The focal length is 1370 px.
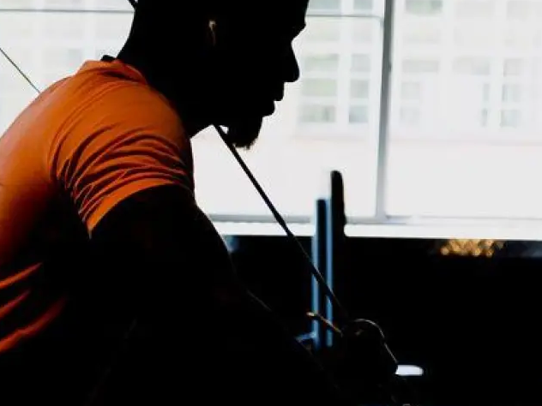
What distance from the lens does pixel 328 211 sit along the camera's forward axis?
3.99m

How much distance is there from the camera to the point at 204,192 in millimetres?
5911

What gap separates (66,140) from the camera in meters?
1.13

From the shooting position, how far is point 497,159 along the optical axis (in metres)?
6.22

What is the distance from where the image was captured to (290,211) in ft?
19.9

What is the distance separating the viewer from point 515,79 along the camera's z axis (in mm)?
6198

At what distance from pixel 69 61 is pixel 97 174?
4.93m

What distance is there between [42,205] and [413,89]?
16.6ft

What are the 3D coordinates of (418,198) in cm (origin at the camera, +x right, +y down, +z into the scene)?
(66, -2, 615)

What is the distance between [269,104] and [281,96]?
0.10ft

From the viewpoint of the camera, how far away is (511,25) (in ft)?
20.2

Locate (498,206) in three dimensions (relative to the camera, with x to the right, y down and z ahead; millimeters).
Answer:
(1034, 17, 6197)

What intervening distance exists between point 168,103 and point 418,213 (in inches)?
197

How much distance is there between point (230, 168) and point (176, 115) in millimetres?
4799

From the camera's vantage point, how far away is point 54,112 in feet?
3.84

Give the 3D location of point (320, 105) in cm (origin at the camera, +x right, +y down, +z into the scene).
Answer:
(22, -43, 609)

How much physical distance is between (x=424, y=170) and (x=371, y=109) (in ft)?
1.21

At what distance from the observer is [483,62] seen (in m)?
6.15
